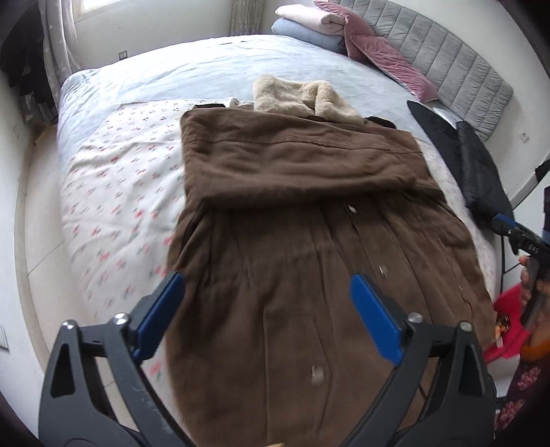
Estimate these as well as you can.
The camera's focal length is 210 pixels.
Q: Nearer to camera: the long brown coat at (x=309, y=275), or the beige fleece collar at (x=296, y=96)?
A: The long brown coat is the nearer one.
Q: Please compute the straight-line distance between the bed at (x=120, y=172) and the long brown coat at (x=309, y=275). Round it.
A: 0.31m or so.
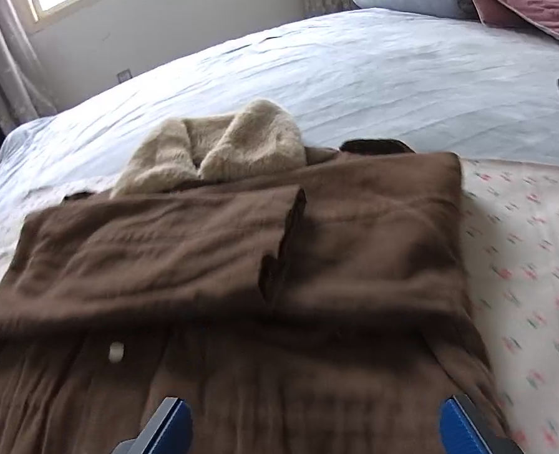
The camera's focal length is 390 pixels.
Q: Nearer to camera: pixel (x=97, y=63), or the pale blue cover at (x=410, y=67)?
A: The pale blue cover at (x=410, y=67) is the nearer one.
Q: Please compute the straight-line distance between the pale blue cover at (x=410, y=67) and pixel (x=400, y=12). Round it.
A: 0.77m or so.
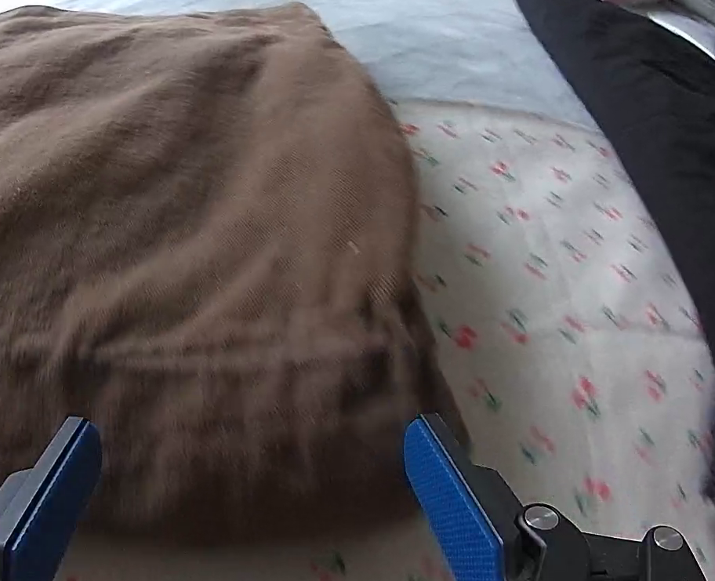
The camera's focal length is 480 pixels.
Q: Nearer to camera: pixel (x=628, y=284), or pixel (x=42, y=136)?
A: Pixel (x=42, y=136) is the nearer one.
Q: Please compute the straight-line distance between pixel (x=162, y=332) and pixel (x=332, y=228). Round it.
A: 0.07m or so.
